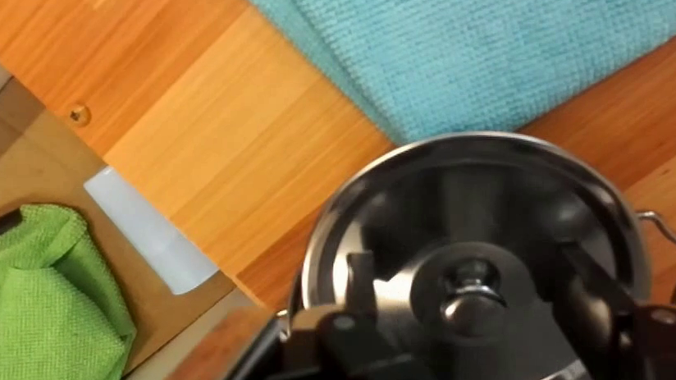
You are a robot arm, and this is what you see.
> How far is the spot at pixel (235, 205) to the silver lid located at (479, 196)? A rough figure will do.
8 cm
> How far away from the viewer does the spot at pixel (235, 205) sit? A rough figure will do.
21 cm
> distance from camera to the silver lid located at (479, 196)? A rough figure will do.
17 cm
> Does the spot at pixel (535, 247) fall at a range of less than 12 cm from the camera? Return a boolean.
False
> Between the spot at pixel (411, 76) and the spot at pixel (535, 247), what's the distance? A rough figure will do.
6 cm
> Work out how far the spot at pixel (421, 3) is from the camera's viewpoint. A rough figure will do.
17 cm
